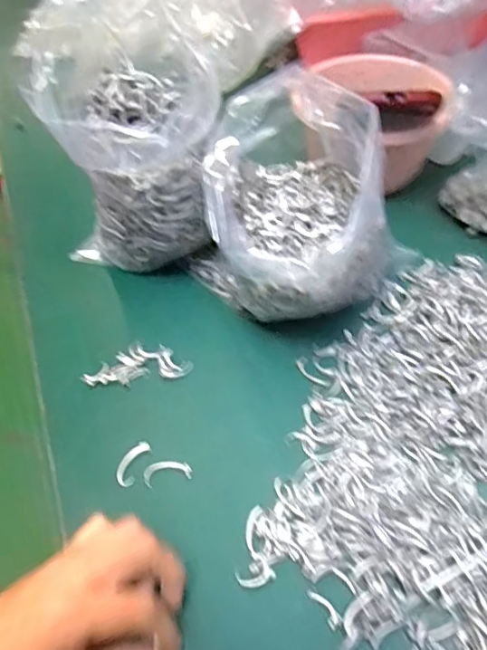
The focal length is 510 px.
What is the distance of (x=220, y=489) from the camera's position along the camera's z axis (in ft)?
1.081

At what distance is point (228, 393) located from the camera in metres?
0.373

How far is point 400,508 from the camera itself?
30.8 cm

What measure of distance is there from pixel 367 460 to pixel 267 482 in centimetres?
6.6

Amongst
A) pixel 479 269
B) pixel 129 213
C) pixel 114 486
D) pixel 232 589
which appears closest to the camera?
pixel 232 589

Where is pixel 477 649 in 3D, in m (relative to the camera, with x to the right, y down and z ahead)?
(0.121, 0.168, 0.264)

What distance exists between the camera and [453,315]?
0.388 metres

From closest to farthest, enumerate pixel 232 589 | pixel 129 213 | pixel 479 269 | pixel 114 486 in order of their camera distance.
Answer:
pixel 232 589
pixel 114 486
pixel 129 213
pixel 479 269

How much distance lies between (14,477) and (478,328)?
1133mm

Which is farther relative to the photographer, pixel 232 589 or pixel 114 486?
pixel 114 486

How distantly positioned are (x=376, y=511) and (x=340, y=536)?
2.6cm

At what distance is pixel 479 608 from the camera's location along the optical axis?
0.904ft

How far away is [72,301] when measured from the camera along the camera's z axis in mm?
445

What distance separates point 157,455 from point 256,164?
0.232m

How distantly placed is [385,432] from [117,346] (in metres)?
0.213

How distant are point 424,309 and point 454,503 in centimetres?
15.4

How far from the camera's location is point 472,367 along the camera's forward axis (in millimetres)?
366

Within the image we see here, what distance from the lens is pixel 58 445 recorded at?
356mm

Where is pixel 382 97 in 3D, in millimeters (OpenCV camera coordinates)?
(105, -172, 386)

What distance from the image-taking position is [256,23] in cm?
57.3

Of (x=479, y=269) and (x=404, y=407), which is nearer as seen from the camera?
(x=404, y=407)

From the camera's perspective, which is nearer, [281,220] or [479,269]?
[281,220]

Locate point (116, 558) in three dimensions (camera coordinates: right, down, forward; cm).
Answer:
(-6.5, 11.9, 26.1)
